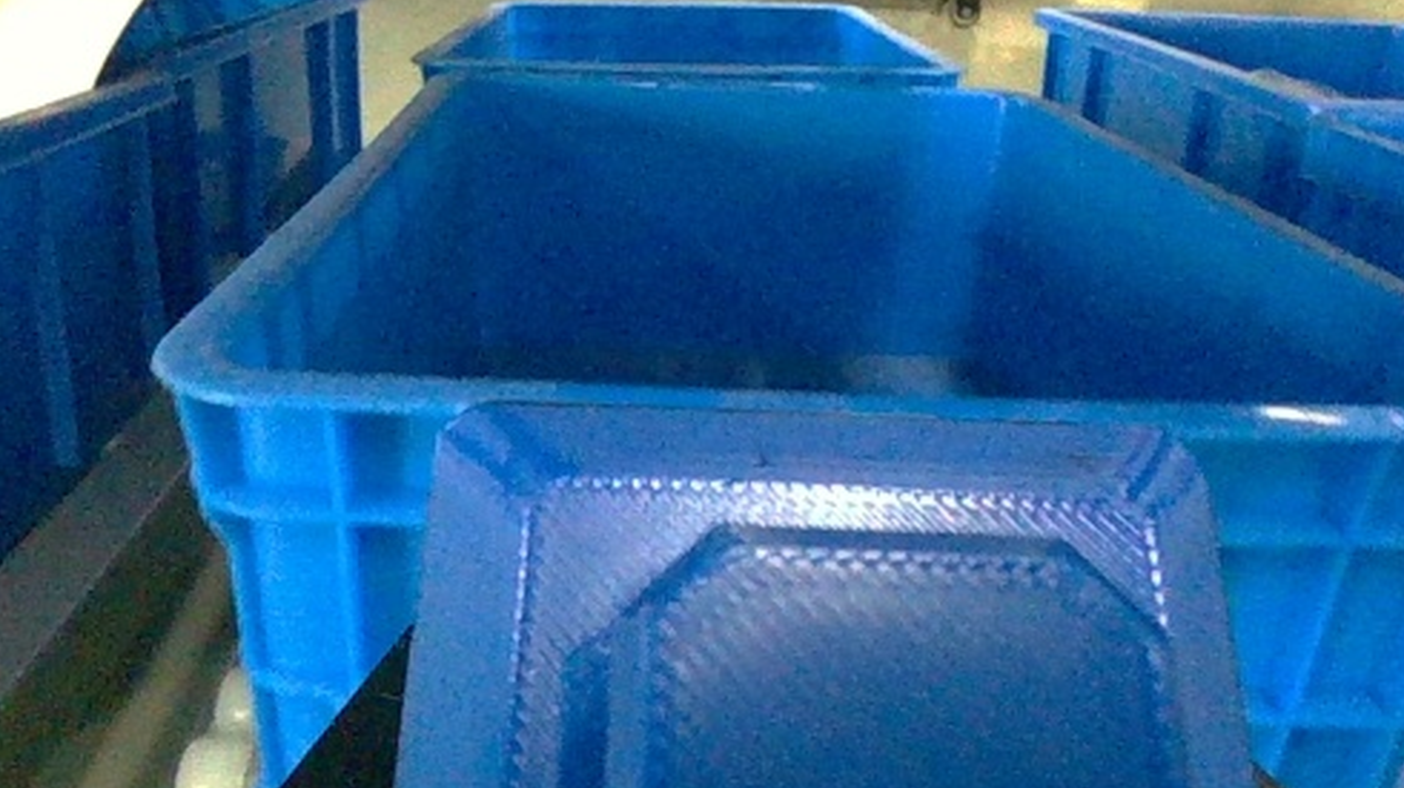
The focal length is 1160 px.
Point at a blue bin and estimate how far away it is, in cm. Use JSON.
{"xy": [769, 694], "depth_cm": 6.1}
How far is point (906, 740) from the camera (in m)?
0.061
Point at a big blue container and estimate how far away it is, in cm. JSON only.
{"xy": [800, 44], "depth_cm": 103.1}
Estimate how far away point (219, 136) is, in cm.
71.4
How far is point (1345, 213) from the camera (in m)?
0.561
